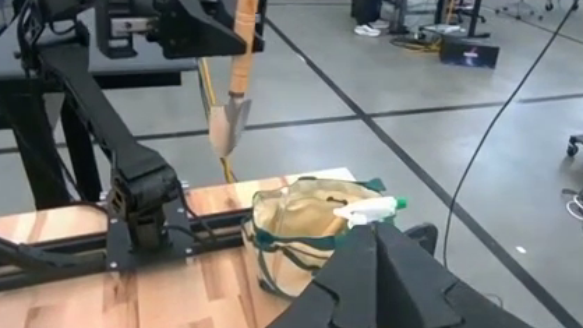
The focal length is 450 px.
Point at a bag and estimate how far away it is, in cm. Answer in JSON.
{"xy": [303, 232], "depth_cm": 59.7}
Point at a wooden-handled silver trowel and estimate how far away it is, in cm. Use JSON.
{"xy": [236, 88], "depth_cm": 41.7}
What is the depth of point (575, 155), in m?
2.956
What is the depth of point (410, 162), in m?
2.757
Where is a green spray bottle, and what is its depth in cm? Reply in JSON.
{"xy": [367, 207], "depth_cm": 58.8}
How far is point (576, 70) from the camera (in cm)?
453.6
